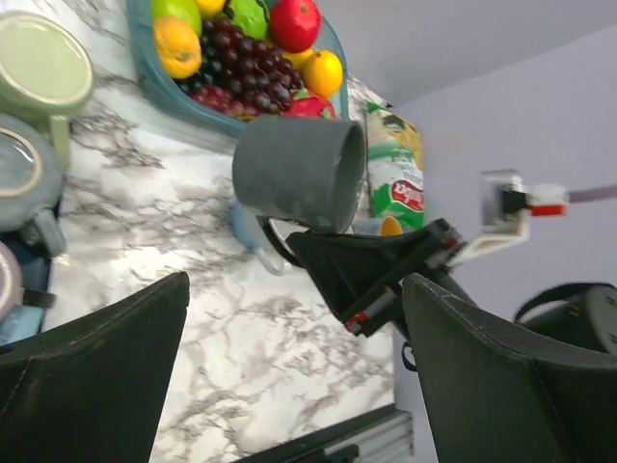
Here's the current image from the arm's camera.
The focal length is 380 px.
Range to the spot at pixel 76,338? A rough figure will do. Write numbers in words. -> Eighty-five millimetres.
From the spot at pixel 341,14, how far is the spot at pixel 296,211? A rough figure will do. Write numbers in words. -> Five hundred forty-eight millimetres.
Which one is closer up, the spot at pixel 523,64 or the spot at pixel 341,14? -> The spot at pixel 341,14.
Let me check the distance from the spot at pixel 76,338 to the spot at pixel 571,148. A rough figure will do. Write numbers in words. -> Eight hundred fifty-five millimetres.
From the camera, how far is the spot at pixel 571,148? A rough figure will do. Write numbers in words. -> Seven hundred twelve millimetres.
hey which is further back, the spot at pixel 74,347 or the spot at pixel 309,128 -> The spot at pixel 309,128.
